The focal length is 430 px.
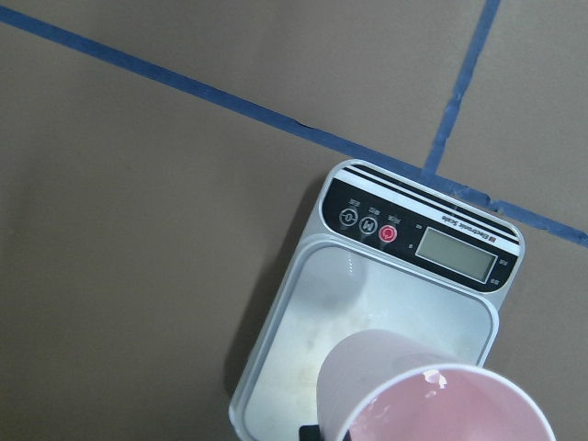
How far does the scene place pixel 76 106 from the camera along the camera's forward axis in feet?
0.948

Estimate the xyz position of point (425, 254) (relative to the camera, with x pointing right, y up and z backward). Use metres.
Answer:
(0.089, -0.022, -0.291)

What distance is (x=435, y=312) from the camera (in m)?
0.282

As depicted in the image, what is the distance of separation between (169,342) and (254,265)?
8.3 centimetres

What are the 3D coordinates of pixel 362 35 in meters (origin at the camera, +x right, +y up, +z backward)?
(0.047, 0.129, -0.294)

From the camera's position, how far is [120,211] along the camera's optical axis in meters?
0.297

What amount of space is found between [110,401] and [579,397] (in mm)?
353

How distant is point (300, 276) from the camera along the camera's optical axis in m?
0.275

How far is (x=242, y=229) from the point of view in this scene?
302 mm

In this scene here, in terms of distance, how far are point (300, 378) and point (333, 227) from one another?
10.3 centimetres

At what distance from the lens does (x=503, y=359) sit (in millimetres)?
322

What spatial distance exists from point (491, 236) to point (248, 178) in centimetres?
17.1

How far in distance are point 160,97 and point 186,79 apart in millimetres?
22

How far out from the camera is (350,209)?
0.938 feet

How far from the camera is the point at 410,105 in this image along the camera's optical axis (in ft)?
0.983

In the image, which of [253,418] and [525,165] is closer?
[253,418]

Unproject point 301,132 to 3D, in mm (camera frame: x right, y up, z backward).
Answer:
(5, 63, -298)

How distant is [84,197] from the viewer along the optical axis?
0.967ft

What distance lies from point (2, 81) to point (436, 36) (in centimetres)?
29.7

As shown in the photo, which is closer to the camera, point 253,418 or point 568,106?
point 253,418

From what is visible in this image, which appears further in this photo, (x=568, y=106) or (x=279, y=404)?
(x=568, y=106)
